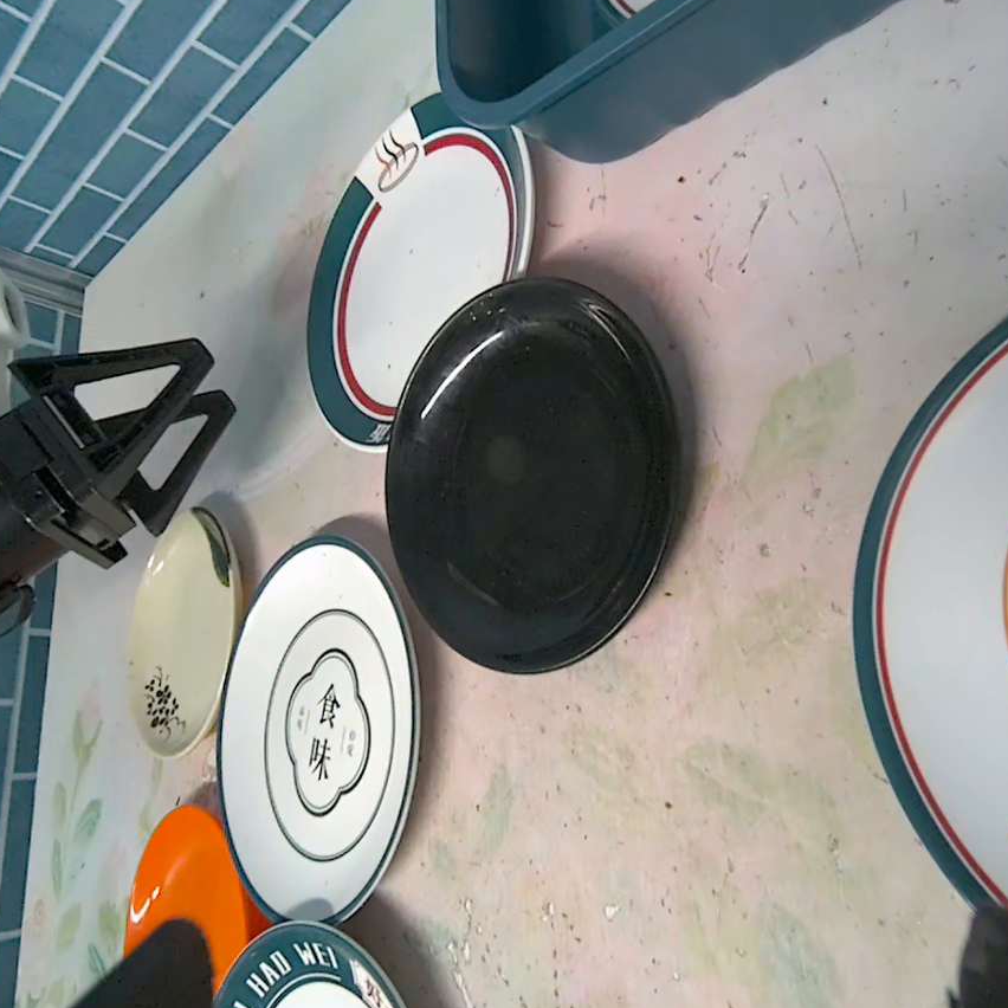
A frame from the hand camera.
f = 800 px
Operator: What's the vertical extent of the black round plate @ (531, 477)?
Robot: 1.1 inches
